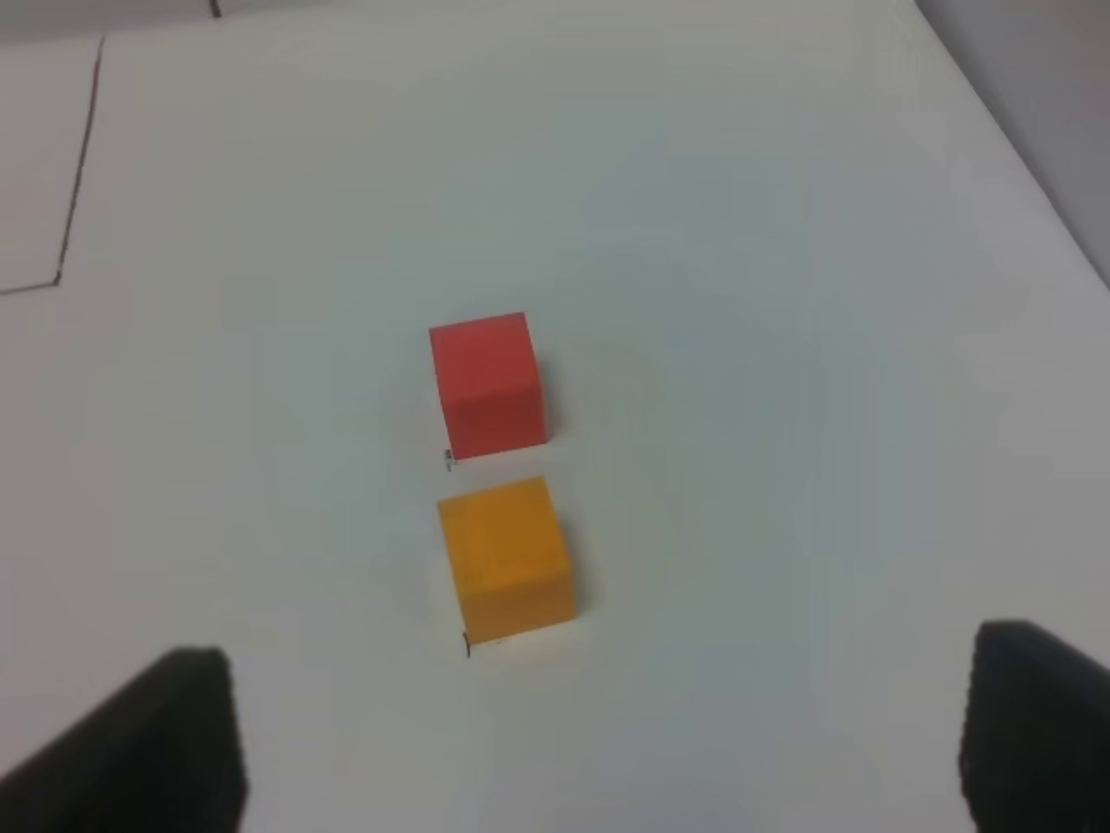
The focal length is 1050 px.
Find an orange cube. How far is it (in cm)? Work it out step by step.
Pixel: (507, 550)
Endpoints: (492, 489), (526, 631)
Size in the image = sqrt((526 - 492)^2 + (631 - 489)^2) = 146 px
Real size: about 5.5 cm
Distance from the camera = focal length * real size / size in the image = 1050 * 5.5 / 146 = 39.6 cm
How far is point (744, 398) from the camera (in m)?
0.47
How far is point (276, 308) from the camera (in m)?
0.52
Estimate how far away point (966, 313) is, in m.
0.50
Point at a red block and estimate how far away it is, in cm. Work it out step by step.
Pixel: (488, 372)
Endpoints: (477, 319), (502, 450)
Size in the image = sqrt((502 - 477)^2 + (450 - 319)^2) = 133 px
Real size: about 5.7 cm
Distance from the camera = focal length * real size / size in the image = 1050 * 5.7 / 133 = 45.0 cm
